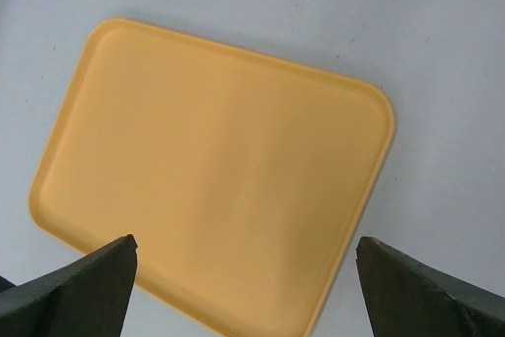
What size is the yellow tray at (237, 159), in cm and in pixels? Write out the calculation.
Real size ≈ 22.6 cm
Edge pixels: (156, 296), (253, 53)
Size in the image = √((253 - 156)² + (296 - 53)²) = 262 px
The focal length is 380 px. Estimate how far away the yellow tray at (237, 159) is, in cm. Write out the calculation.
Distance from the camera = focal length × real size / size in the image = 380 × 22.6 / 262 = 32.8 cm
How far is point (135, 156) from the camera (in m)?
0.361
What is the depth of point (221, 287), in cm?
31.7
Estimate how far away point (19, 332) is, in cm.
7.4
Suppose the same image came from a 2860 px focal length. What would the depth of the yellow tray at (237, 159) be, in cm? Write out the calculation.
Distance from the camera = focal length × real size / size in the image = 2860 × 22.6 / 262 = 246.7 cm
